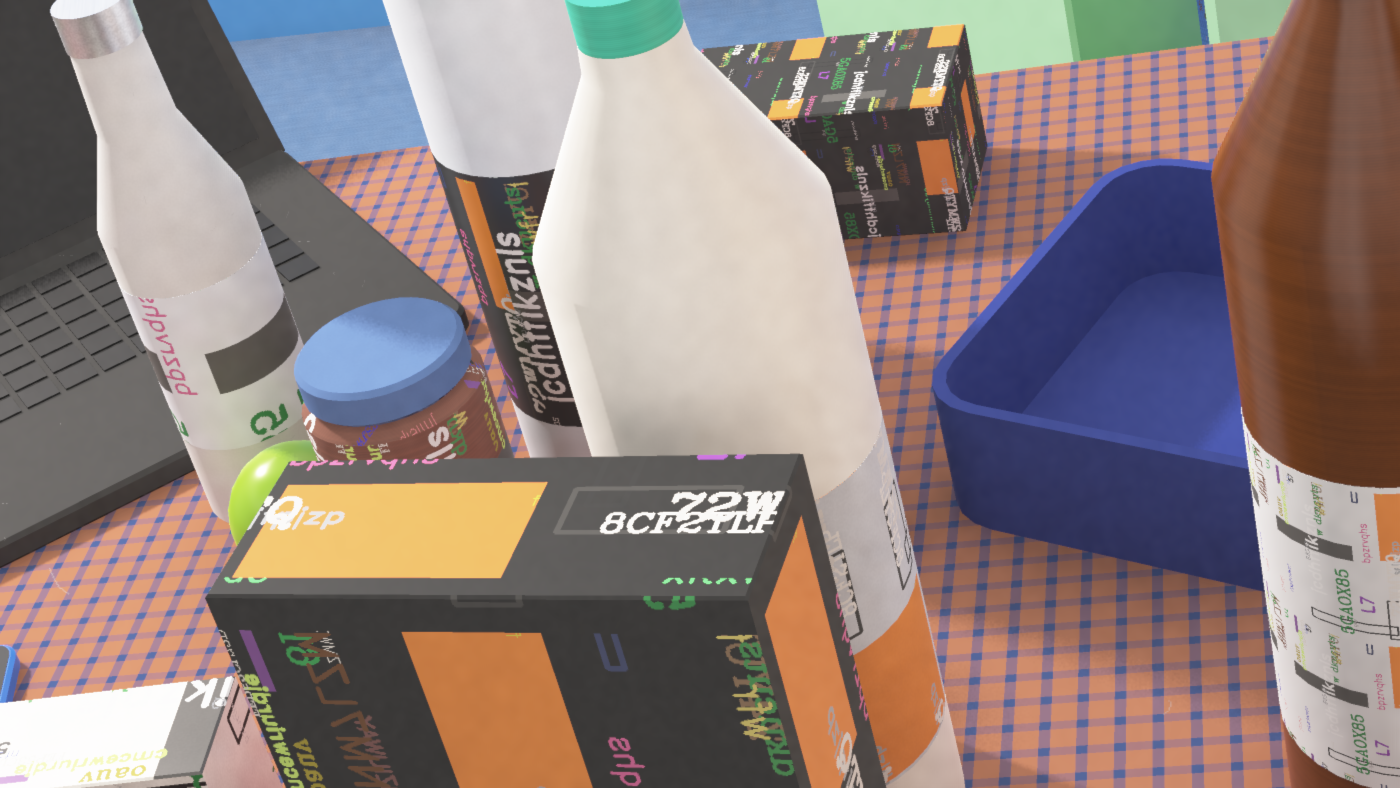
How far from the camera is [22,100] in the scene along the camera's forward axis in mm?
1307

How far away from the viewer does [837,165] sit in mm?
1149

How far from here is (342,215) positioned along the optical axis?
1.270 meters

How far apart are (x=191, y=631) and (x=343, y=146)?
245.3cm

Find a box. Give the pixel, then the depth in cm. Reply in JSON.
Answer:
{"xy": [875, 121], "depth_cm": 113.2}

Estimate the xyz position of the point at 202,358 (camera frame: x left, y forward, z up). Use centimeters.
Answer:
(19.8, 104.4, 1.4)

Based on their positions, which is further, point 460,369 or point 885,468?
point 460,369

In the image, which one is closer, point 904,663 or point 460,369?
point 904,663

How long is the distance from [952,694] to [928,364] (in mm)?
203

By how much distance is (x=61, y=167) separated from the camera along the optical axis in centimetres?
130.9

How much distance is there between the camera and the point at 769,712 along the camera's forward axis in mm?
675

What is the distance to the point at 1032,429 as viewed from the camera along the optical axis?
93.8cm

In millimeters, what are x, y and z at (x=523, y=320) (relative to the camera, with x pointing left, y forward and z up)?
(67, 1003, 28)

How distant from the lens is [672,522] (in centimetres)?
68.5

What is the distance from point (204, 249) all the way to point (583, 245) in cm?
33.6

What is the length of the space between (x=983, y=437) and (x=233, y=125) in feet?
1.751

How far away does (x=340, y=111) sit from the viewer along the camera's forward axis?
353.0cm
